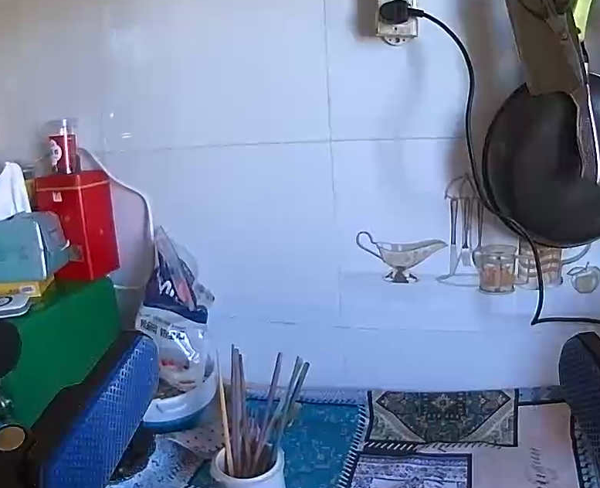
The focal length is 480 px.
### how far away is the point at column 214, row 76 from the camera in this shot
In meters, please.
The camera is 0.718 meters from the point at column 214, row 76.

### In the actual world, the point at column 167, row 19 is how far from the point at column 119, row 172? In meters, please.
0.286 meters

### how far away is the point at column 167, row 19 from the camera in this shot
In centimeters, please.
Roughly 71.9 centimeters from the viewpoint.

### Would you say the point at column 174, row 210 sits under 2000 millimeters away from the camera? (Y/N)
Y

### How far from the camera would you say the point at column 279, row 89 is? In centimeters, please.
It's 68.9 centimeters away.

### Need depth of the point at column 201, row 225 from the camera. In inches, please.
Around 31.2 inches.

